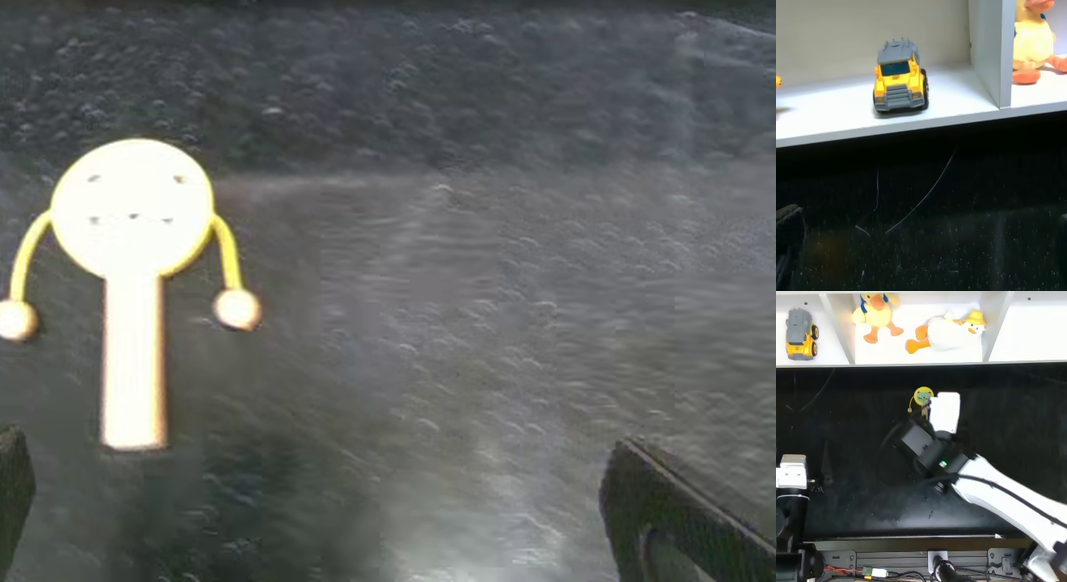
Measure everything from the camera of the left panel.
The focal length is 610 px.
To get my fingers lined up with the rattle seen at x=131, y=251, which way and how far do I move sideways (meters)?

0.062 to the left

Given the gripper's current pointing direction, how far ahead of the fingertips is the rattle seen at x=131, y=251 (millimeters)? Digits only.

97

